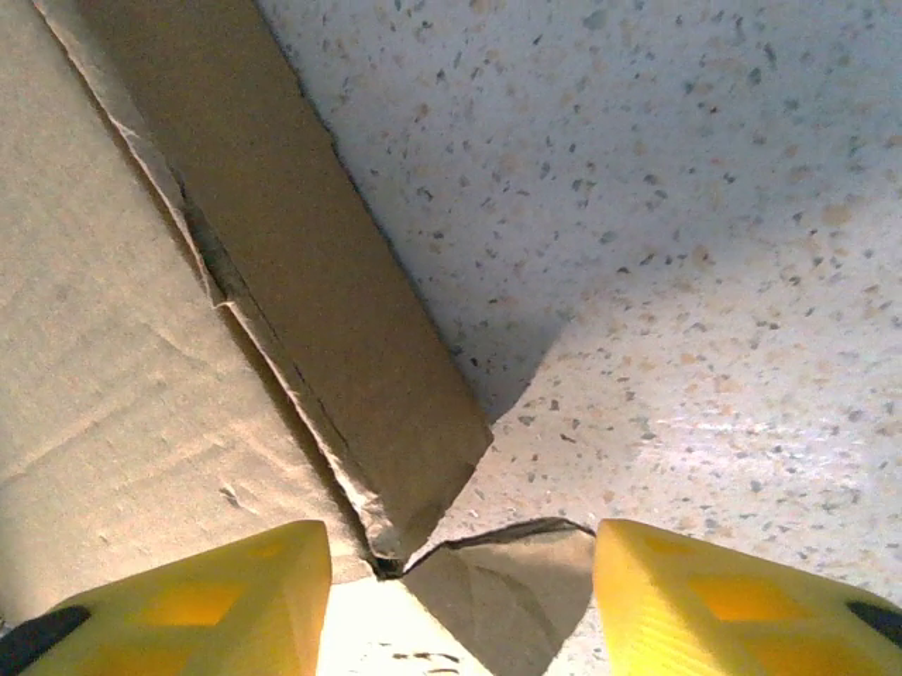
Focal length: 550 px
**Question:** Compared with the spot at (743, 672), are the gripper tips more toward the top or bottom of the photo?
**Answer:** The gripper tips are closer to the top edge than the spot at (743, 672).

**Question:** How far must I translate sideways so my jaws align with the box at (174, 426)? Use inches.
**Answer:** Roughly 2.9 inches to the left for the box.

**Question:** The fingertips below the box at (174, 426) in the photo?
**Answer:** Yes.

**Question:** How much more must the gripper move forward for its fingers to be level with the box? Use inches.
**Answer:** The box is 2.0 inches ahead.

